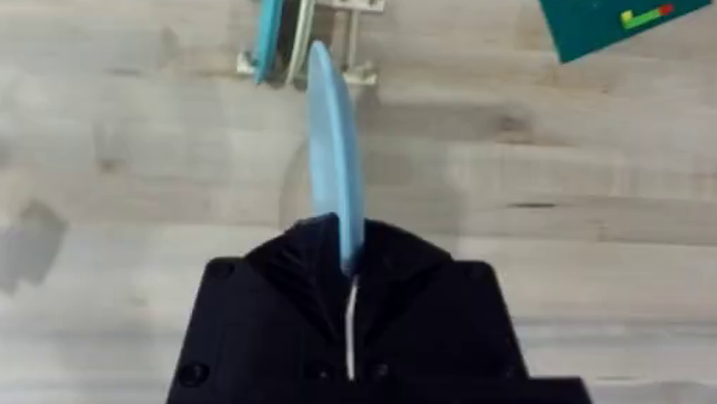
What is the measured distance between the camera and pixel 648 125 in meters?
0.509

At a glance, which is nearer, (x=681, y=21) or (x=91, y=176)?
(x=91, y=176)

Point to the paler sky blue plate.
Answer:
[334,131]

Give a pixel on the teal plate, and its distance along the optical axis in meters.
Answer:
(268, 11), 0.372 meters

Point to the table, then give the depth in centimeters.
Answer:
(59,298), 47.1 centimeters

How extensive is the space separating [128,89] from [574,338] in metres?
0.492

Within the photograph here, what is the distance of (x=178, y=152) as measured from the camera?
1.545 ft

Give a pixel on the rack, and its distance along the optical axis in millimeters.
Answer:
[359,0], 462 millimeters

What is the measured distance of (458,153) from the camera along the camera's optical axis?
49.5 cm

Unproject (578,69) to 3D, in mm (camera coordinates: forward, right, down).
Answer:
(498, 212, -128)

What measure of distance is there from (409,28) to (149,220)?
0.302m

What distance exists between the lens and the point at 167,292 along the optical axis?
48.0 centimetres

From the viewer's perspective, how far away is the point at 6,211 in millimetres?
461

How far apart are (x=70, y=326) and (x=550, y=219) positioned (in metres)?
0.468

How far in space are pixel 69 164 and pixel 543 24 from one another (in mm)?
463

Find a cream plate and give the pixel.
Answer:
[303, 21]

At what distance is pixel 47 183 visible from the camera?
46.2 cm

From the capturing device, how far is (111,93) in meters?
0.461

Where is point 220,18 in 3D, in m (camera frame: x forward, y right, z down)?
(0.465, -0.126, -0.168)

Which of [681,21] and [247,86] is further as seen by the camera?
[681,21]

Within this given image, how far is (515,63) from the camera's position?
0.492 metres
